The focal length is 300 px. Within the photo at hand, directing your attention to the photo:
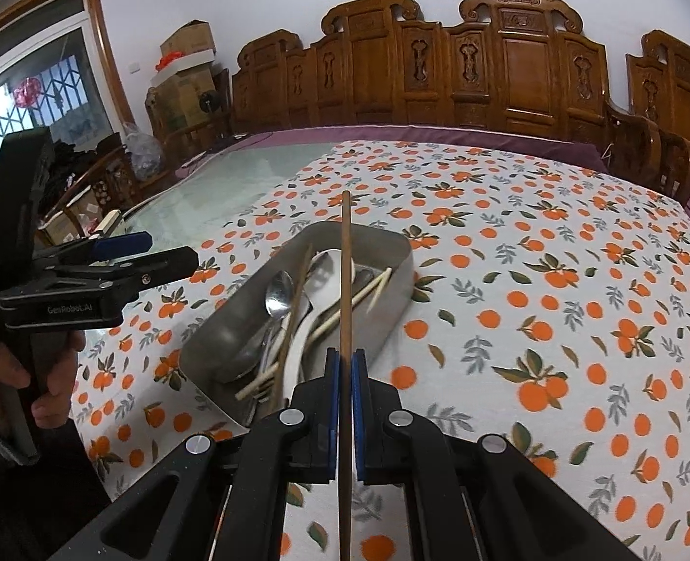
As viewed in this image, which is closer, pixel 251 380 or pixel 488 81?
pixel 251 380

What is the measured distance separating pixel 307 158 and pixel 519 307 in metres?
0.582

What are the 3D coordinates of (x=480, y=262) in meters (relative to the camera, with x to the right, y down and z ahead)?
(0.145, -0.019, 0.299)

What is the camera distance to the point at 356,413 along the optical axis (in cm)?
8.5

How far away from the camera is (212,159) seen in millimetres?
945

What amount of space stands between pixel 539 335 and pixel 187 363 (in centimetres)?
29.9

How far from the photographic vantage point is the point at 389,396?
3.68 inches

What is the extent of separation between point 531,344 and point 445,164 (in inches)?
15.80

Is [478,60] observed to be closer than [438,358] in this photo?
No

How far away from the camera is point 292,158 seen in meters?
0.698

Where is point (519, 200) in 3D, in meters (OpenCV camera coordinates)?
(0.257, -0.119, 0.379)

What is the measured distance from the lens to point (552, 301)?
241 mm

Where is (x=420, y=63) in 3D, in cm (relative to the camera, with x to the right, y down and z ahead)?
(32.8, -94.0, 102.2)

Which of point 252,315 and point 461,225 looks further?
point 461,225

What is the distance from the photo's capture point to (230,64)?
157.7 cm

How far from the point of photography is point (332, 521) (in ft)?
0.488

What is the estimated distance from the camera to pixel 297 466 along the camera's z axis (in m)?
0.064

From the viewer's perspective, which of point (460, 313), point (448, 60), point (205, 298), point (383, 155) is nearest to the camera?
point (460, 313)

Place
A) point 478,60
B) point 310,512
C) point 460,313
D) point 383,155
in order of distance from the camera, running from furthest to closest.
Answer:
point 478,60 > point 383,155 > point 460,313 > point 310,512

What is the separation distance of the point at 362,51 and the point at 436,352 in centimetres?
145.4

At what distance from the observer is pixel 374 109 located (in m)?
1.243

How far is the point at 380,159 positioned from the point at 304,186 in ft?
0.560

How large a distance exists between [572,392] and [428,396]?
12.1 centimetres
